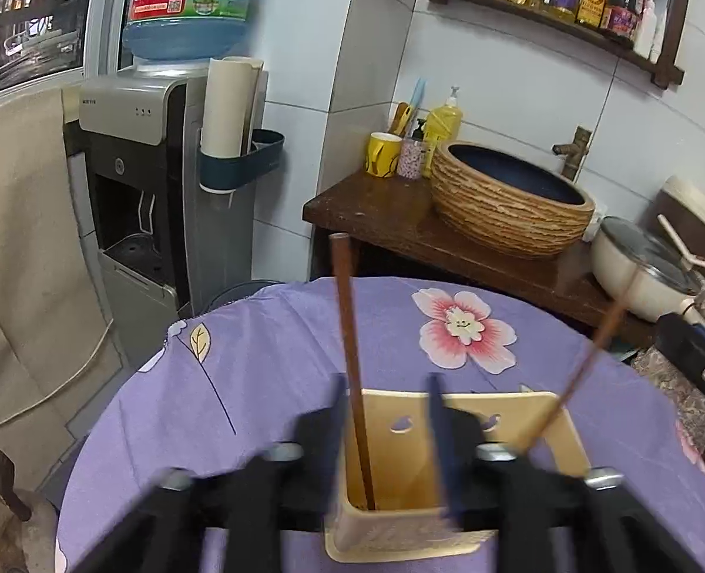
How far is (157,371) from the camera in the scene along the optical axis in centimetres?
33.6

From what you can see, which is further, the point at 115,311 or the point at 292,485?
the point at 115,311

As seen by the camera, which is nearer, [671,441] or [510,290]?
[671,441]

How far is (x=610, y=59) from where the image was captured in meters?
0.65

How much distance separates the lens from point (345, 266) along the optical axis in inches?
5.88

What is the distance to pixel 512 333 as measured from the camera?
483 millimetres

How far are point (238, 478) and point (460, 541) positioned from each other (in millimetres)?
218

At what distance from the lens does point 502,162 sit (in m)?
0.85

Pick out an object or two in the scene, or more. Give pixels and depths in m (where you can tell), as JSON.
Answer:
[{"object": "beige plastic utensil holder", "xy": [403, 539], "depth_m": 0.173}, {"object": "ribbed basin", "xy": [509, 204], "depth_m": 0.591}, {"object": "water dispenser", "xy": [151, 187]}, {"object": "brown chopstick", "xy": [351, 375]}, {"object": "dark wooden counter", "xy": [379, 215], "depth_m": 0.727}, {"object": "purple flowered tablecloth", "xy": [279, 357], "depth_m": 0.384}]

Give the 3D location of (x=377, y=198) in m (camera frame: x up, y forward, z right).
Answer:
(0.199, 0.799, 0.055)

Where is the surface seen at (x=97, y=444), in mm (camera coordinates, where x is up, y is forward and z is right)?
(-147, 255, -247)

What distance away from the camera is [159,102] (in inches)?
17.95

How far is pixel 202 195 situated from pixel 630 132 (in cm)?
109.8

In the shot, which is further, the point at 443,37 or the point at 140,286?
the point at 443,37

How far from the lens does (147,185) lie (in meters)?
0.57

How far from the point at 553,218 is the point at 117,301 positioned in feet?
3.37

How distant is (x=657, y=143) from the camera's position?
69.6 centimetres

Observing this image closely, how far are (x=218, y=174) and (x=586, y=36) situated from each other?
930mm
